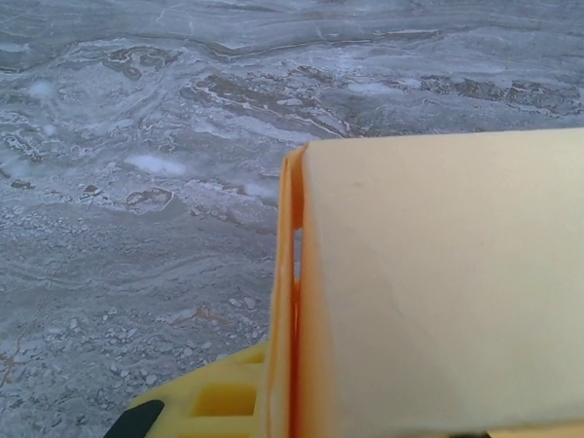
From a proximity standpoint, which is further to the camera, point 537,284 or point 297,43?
point 297,43

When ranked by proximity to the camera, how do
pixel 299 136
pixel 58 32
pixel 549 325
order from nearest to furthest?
pixel 549 325
pixel 299 136
pixel 58 32

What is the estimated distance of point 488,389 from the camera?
0.198ft

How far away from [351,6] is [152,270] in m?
0.332

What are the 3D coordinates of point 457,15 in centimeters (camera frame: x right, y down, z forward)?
(16.3, -20.0, 37.2)

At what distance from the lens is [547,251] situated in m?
0.078

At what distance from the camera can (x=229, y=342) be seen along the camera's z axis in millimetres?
140

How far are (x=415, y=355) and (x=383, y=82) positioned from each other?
9.76 inches

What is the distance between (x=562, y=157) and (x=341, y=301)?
71 mm

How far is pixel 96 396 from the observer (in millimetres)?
125

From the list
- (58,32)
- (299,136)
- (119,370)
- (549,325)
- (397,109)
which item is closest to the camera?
(549,325)

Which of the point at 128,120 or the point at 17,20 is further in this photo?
the point at 17,20

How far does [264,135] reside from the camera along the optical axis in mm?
223

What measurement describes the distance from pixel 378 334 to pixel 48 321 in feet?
0.430

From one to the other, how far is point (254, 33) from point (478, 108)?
0.184 meters

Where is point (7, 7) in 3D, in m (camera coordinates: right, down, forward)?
(-0.240, -0.179, 0.319)

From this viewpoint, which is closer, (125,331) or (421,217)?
(421,217)

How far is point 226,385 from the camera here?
7.0 centimetres

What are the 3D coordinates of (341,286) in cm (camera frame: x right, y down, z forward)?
(0.9, 1.3, 7.1)

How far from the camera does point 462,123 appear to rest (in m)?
0.246

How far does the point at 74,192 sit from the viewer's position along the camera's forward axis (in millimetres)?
184

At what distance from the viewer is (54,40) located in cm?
28.5
